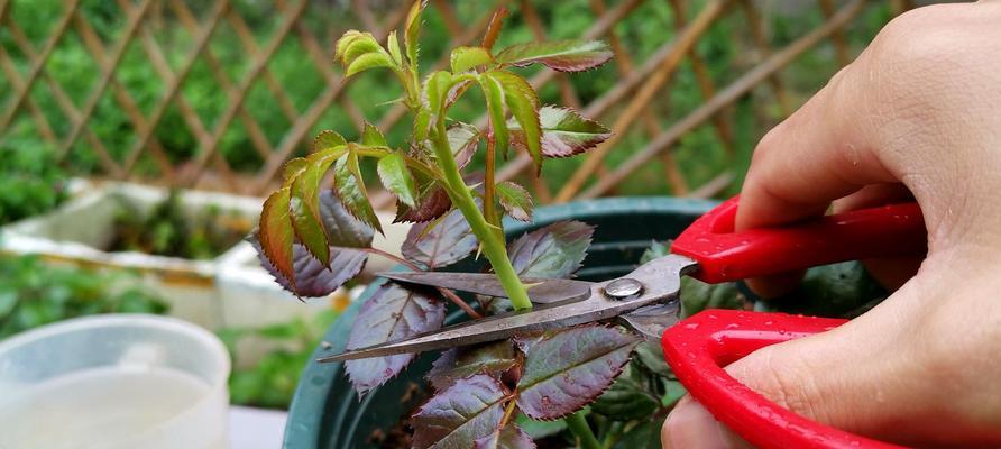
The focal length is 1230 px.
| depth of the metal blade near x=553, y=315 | 11.8 inches |
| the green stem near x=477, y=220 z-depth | 11.1 inches |
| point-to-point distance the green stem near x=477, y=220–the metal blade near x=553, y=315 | 1.4 inches |
